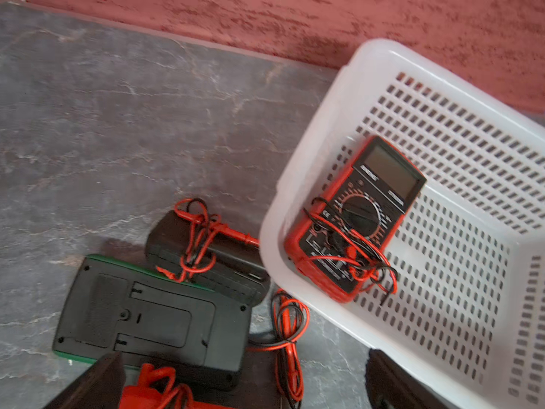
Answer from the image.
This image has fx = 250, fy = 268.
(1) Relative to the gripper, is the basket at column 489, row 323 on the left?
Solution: no
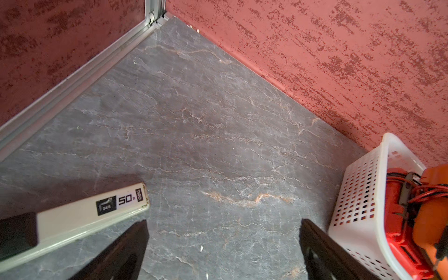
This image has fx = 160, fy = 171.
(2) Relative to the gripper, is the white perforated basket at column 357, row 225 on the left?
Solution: no
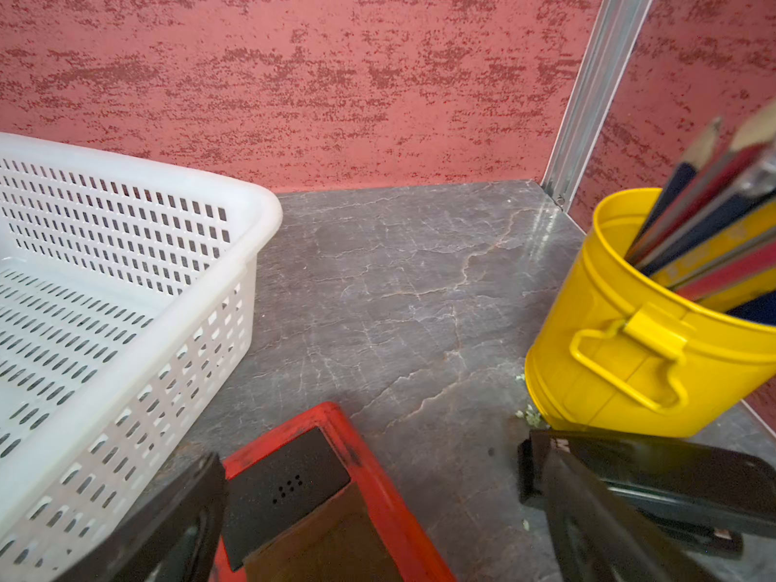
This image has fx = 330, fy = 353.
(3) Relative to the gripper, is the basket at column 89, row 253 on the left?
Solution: yes
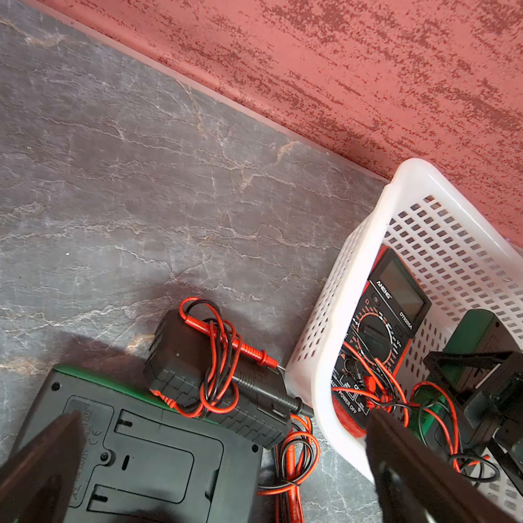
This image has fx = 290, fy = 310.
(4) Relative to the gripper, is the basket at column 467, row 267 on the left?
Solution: no
